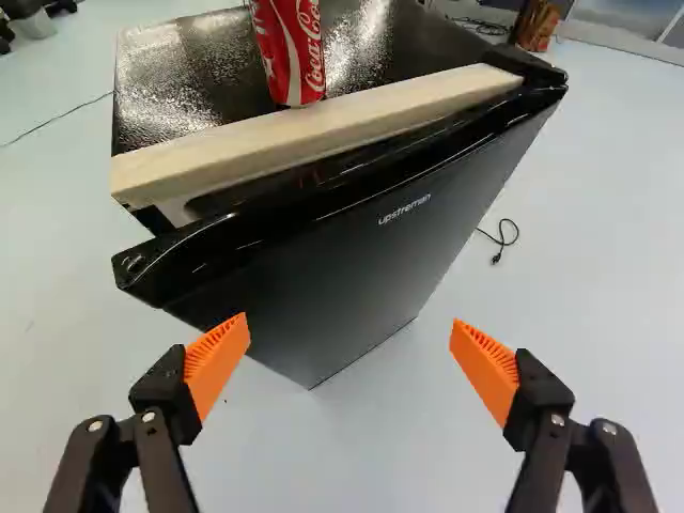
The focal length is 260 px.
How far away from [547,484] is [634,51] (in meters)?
4.222

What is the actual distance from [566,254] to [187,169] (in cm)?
146.5

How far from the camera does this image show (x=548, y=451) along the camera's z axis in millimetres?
93

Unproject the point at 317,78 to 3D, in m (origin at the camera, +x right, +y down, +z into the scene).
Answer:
(-0.034, -0.182, 0.244)

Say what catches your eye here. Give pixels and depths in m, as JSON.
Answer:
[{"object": "pale wooden strip", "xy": [311, 133], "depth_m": 0.239}]

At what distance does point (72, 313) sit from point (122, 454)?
122.2 cm

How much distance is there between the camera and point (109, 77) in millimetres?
1853

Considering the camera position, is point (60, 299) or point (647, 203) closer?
point (60, 299)

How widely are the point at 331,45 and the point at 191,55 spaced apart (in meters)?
0.191

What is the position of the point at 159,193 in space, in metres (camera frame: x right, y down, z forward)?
(-0.168, -0.065, 0.220)

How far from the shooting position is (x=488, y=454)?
0.788 meters

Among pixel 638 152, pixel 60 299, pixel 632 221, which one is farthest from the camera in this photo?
pixel 638 152

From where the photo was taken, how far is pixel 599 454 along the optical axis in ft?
0.313

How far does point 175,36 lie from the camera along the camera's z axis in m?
0.374

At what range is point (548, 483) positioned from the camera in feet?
0.278

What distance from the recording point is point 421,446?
792mm

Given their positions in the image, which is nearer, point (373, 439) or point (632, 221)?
point (373, 439)

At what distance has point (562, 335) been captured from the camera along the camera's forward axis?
3.219 ft
